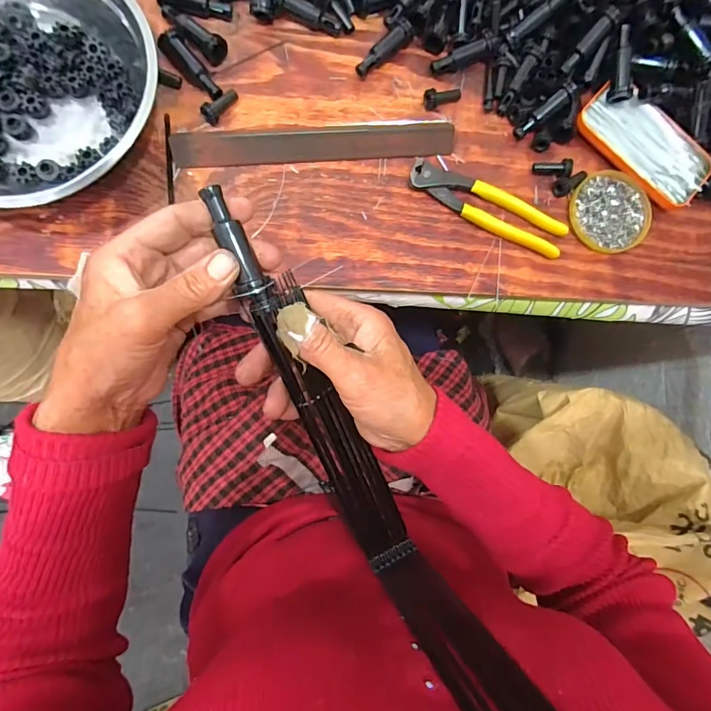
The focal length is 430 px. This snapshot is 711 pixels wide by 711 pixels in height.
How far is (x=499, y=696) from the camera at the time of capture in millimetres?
200

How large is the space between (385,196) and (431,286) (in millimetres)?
101

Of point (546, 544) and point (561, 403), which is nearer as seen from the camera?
point (546, 544)

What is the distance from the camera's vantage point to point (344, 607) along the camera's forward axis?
285 millimetres

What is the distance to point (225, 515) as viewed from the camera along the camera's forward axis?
0.521 metres

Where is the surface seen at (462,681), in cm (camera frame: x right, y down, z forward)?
(5.3, 16.1, 21.4)

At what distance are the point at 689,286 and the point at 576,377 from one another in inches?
27.20

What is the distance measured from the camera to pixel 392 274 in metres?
0.421

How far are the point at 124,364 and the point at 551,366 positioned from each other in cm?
117.8

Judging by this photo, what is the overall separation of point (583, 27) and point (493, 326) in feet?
2.632

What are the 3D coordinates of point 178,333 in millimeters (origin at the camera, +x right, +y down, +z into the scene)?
(-117, -15, 294)

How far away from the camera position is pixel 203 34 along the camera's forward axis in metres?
0.411

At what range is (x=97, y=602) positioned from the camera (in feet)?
0.977

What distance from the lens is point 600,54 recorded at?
438 millimetres

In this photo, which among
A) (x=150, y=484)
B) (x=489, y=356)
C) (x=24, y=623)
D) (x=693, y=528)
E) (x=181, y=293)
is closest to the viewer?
(x=181, y=293)

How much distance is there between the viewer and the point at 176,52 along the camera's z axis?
1.362ft

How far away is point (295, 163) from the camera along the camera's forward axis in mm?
425

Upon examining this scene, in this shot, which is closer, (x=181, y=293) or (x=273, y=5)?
(x=181, y=293)

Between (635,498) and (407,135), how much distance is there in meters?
0.617

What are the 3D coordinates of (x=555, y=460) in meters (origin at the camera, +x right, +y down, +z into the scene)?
(0.347, 0.182, 0.738)

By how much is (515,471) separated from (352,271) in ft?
0.752

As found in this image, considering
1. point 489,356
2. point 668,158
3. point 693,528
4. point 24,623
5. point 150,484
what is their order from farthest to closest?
point 489,356
point 150,484
point 693,528
point 668,158
point 24,623

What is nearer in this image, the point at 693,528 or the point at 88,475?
the point at 88,475
